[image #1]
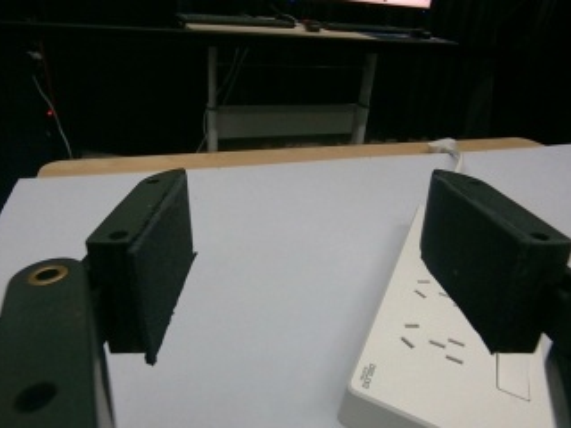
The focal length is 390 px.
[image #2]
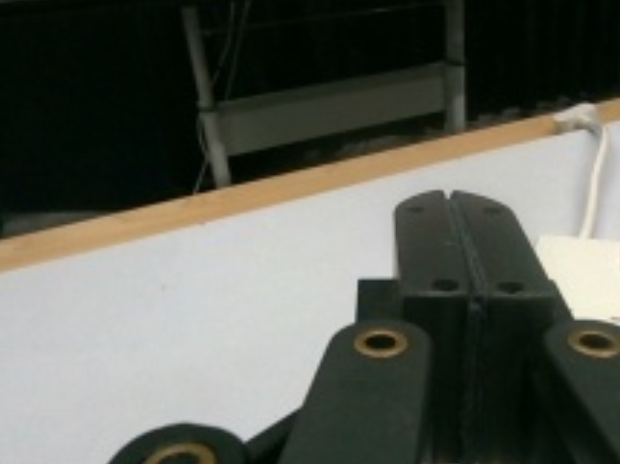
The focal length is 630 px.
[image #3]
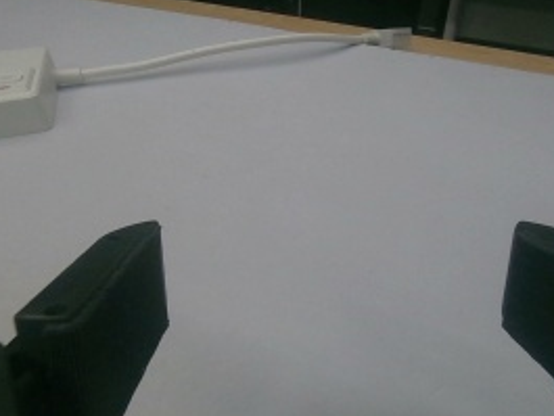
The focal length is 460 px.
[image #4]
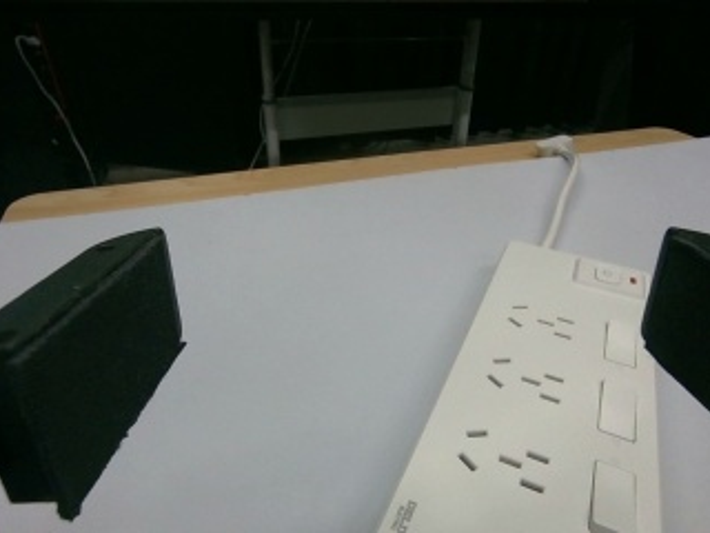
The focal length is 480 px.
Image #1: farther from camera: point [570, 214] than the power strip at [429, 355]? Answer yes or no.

yes

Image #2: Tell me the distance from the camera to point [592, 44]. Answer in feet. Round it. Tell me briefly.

Approximately 8 ft.

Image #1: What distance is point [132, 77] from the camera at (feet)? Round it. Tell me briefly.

Roughly 6 ft from the viewpoint.

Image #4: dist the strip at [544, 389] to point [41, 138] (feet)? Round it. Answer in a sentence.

They're about 5 ft apart.

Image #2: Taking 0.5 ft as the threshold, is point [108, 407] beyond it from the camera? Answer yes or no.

yes

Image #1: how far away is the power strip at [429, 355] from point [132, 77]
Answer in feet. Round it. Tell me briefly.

About 6 ft.

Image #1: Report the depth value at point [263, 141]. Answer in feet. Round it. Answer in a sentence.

Its depth is about 7 ft.

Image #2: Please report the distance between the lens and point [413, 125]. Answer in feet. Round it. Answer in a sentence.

It's roughly 7 ft from the lens.

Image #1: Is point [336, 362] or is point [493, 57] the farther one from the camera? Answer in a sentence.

Point [493, 57] is further.

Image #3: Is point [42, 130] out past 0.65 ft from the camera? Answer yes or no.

yes

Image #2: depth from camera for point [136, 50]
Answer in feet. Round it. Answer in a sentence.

I'd estimate 6 ft.

